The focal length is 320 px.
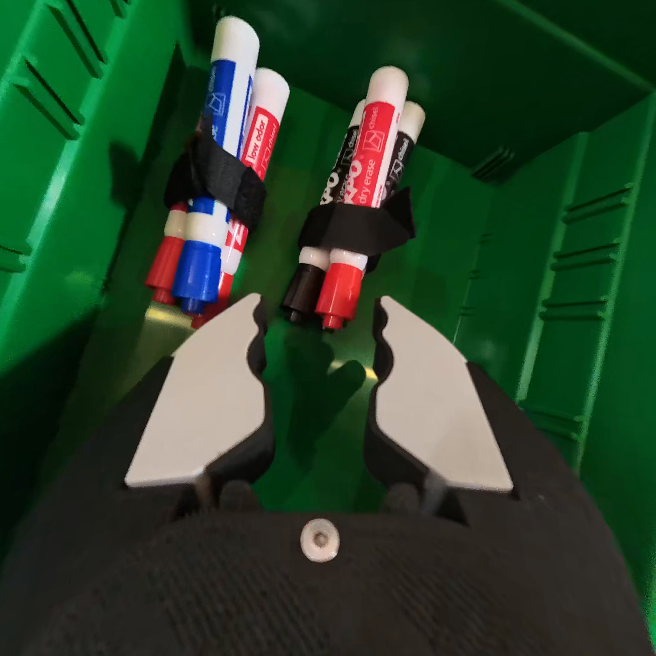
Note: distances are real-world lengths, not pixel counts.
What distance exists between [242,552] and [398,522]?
0.025 meters

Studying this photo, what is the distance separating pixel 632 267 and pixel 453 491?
117 mm

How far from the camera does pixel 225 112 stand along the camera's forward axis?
0.125 metres

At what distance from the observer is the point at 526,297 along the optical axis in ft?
0.510

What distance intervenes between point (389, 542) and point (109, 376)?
148 millimetres

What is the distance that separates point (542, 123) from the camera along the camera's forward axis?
0.502 ft

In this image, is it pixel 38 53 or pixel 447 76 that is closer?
pixel 38 53

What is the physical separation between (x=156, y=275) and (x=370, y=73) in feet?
0.447

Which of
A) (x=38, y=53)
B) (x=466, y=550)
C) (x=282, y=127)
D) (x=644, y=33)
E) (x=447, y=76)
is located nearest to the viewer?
(x=466, y=550)

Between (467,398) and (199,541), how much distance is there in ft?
0.215

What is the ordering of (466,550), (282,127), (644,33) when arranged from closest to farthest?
(466,550) → (644,33) → (282,127)

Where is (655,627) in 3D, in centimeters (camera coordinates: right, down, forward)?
(8.9, 8.1, 9.3)

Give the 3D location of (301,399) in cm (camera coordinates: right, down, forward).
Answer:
(-1.4, 3.7, 17.1)

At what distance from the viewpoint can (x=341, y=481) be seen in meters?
0.177

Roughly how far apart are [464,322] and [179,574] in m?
0.179

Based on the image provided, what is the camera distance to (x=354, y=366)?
0.178 m

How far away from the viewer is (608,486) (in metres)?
0.110

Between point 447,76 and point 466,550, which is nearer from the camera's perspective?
point 466,550

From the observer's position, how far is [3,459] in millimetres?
117

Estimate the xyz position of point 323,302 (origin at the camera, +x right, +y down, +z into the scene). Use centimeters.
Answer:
(-0.2, -1.1, 14.0)

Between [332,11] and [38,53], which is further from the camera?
[332,11]

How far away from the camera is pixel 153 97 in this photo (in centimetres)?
13.5

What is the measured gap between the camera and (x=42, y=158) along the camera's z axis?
94 mm
